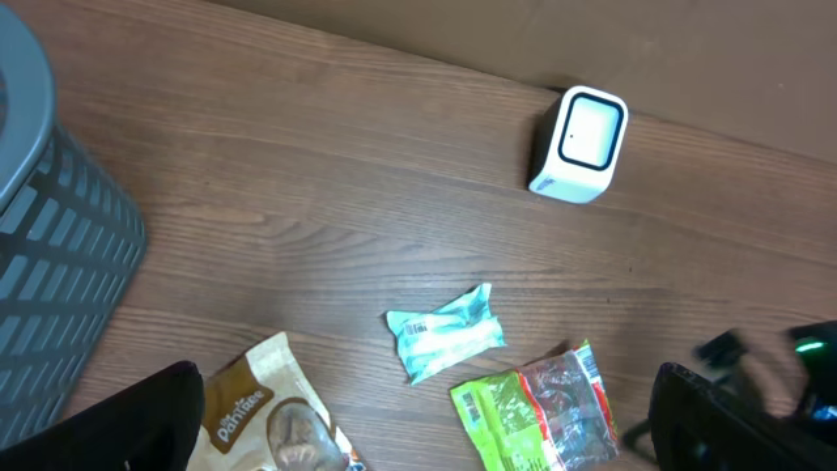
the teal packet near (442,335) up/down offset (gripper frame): Down 245 mm.
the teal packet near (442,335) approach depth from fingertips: 320 mm.
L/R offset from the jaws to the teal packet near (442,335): Right 23 mm.
